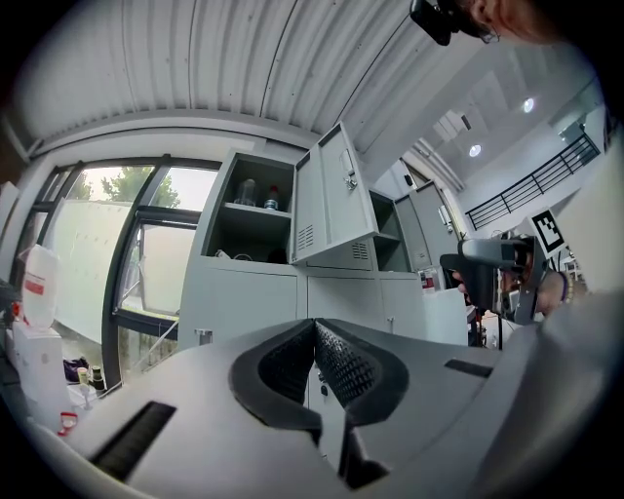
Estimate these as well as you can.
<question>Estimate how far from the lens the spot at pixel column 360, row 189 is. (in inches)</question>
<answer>11.1 inches</answer>
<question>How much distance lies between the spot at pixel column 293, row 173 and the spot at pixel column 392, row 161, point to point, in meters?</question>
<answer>1.395 meters</answer>
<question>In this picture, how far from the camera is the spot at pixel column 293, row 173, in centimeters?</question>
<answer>60.6 centimeters</answer>
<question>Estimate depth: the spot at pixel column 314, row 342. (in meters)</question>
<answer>0.099 meters</answer>
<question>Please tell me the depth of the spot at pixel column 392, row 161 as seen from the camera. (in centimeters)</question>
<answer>137.4 centimeters</answer>
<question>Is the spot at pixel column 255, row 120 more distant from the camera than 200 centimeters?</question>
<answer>No</answer>
